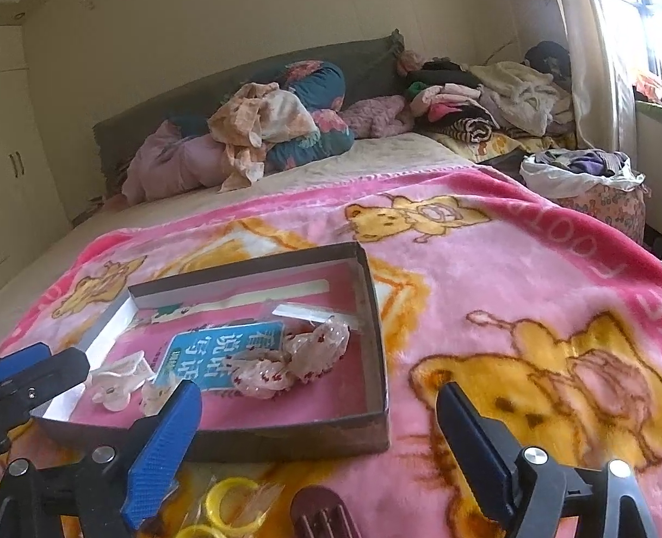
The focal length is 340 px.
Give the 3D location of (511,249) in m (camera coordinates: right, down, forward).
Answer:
(0.211, -0.026, 0.351)

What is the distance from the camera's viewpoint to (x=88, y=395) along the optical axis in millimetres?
253

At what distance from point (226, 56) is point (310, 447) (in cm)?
238.7

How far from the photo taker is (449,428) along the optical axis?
9.9cm

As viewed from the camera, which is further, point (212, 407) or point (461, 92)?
point (461, 92)

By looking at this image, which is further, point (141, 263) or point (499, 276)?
point (141, 263)

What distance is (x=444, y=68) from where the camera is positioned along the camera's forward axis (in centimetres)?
157.5

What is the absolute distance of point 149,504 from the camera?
0.061m

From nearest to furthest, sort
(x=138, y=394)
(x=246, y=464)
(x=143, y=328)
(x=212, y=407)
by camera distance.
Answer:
(x=246, y=464) < (x=212, y=407) < (x=138, y=394) < (x=143, y=328)

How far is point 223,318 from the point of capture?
1.089 ft

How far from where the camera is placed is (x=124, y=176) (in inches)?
76.04

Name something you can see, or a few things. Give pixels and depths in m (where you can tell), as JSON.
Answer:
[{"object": "spotted fabric scrunchie", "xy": [301, 359], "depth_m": 0.209}, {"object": "pink cartoon blanket", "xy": [540, 321], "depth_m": 0.238}, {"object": "shallow grey box", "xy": [374, 332]}]

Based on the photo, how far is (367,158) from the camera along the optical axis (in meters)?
1.071

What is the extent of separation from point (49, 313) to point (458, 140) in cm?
157.9

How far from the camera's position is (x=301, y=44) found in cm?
183.4

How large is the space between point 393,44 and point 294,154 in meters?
1.227

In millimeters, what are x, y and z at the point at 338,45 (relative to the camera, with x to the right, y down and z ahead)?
(61, -1430, 1782)

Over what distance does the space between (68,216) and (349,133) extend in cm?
261.4
